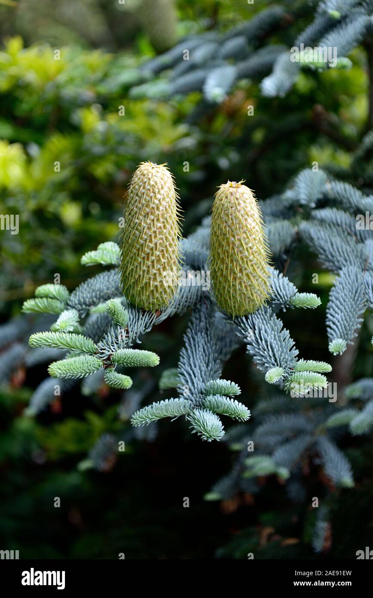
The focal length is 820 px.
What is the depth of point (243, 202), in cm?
79.0
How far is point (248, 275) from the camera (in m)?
0.796
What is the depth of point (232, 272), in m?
0.794
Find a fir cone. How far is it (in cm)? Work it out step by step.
Pixel: (150, 238)
Opposite edges: (149, 310), (151, 162)
Size in pixels = √((151 - 149)² + (310 - 162)²) = 148 px
True size ≈ 14.5 cm
Depth = focal length · true size / size in pixels = 820 · 14.5 / 148 = 80.3 cm
